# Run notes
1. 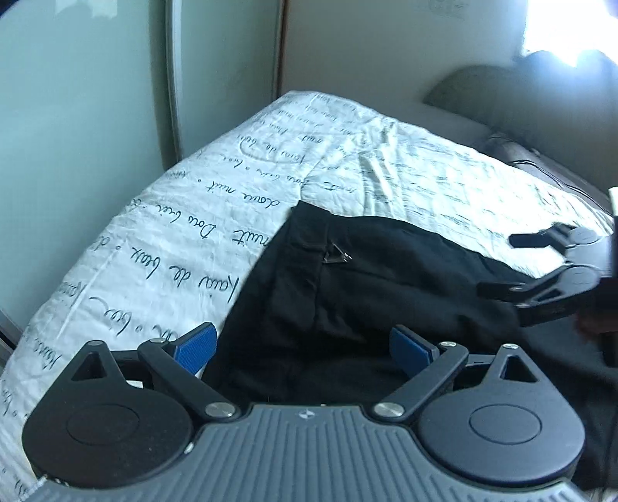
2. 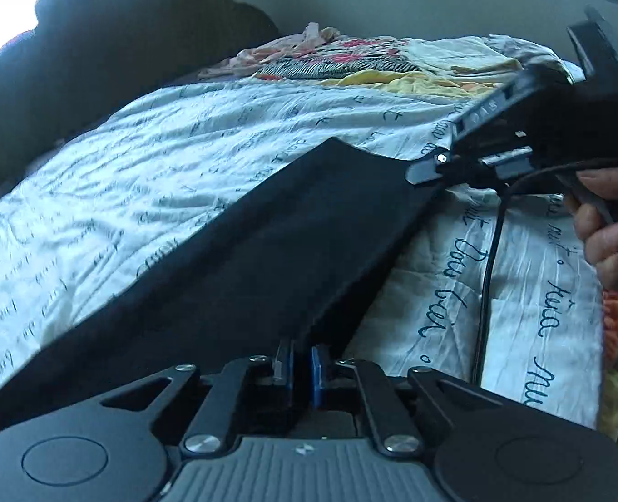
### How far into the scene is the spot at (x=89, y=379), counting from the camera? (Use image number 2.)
About 16.2 centimeters.

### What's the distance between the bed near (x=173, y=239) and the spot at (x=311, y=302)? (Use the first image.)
About 15.8 centimeters apart.

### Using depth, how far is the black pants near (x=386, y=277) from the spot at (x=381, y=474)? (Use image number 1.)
Around 24.8 centimeters, point to point.

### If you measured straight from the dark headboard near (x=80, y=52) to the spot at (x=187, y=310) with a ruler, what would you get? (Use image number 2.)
It comes to 150.0 centimeters.

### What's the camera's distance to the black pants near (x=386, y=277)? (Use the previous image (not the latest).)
Roughly 28.0 centimeters.

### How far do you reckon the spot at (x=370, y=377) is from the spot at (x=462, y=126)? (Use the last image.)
approx 18.2 centimeters

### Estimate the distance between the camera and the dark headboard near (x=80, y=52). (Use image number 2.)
101.1 centimeters or so.

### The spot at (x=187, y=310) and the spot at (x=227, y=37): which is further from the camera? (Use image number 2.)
The spot at (x=227, y=37), I'd say.

